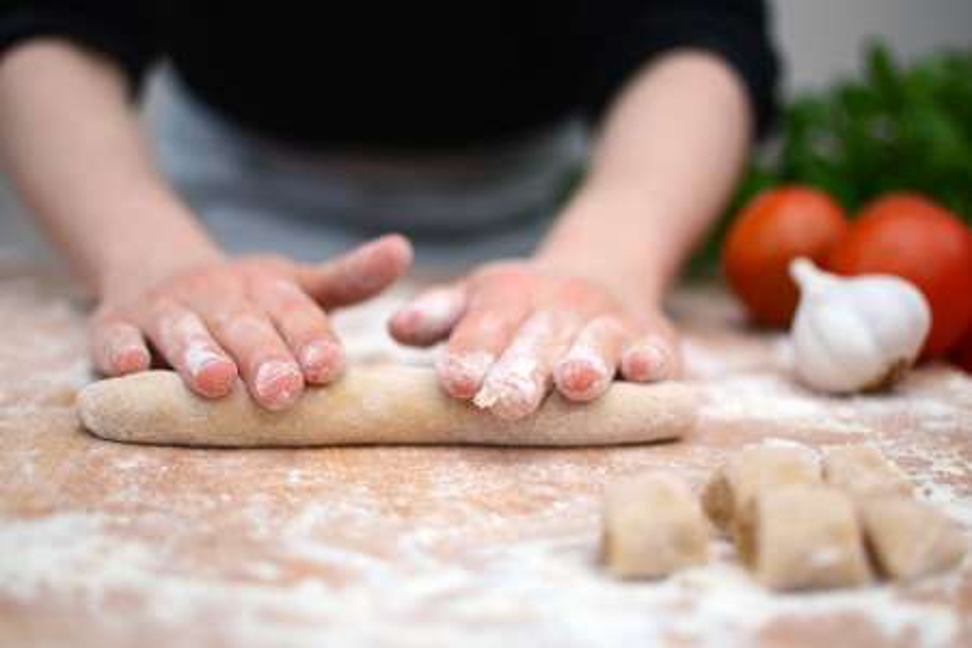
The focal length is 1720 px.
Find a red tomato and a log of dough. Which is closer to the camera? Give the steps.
Red tomato: pixel (778, 247), depth ≈ 107.5 cm
Log of dough: pixel (372, 413), depth ≈ 84.0 cm
Compare the depths: 84.0 < 107.5
Closer: log of dough
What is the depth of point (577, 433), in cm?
84.3
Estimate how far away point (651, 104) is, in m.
1.138
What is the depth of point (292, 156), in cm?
127.7
